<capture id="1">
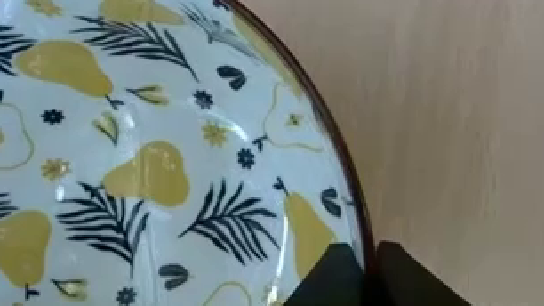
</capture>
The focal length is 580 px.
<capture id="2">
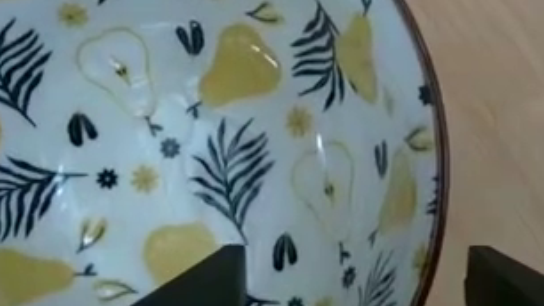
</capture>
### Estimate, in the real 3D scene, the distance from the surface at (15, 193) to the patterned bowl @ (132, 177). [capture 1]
32 mm.

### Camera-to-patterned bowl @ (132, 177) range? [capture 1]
170 mm.

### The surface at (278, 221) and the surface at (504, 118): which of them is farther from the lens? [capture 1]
The surface at (504, 118).

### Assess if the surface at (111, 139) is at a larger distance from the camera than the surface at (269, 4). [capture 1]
No.

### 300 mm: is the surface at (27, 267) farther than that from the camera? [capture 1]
No.

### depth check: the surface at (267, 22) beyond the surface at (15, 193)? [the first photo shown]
Yes.

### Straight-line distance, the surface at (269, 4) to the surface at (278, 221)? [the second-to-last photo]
189 mm.

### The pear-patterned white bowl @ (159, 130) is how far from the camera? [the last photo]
159 mm.

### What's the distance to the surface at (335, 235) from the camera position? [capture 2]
137 mm.

